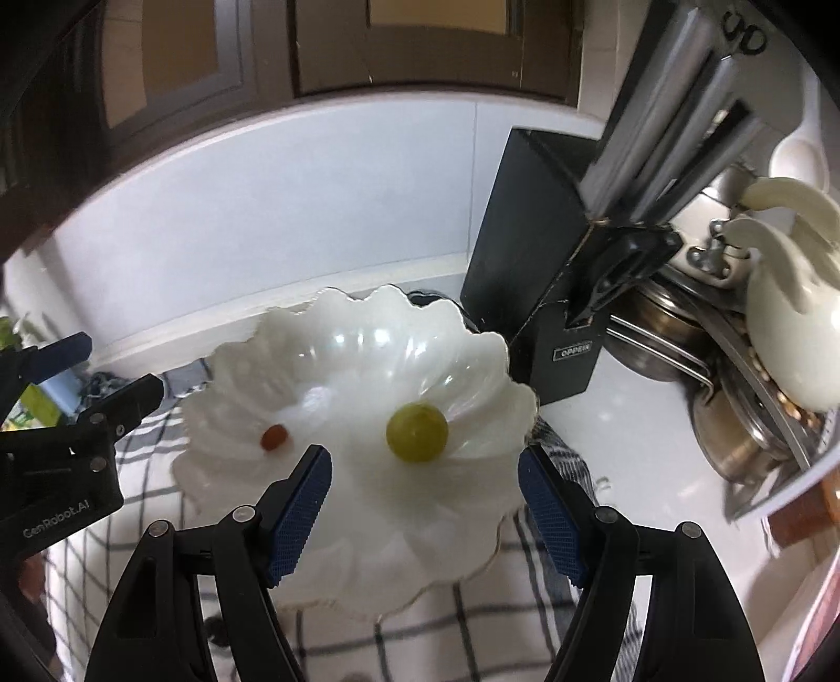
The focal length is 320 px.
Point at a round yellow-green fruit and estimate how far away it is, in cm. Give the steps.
Pixel: (418, 429)
Edges: (386, 432), (448, 432)
Apparent size = 448 - 386 = 62 px
Real size ≈ 4.7 cm
Depth = focal length × real size / apparent size = 320 × 4.7 / 62 = 24.3 cm
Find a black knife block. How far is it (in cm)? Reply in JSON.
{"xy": [535, 245], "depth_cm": 20.0}
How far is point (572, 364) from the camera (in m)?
0.270
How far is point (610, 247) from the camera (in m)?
0.146
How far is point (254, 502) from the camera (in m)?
0.220
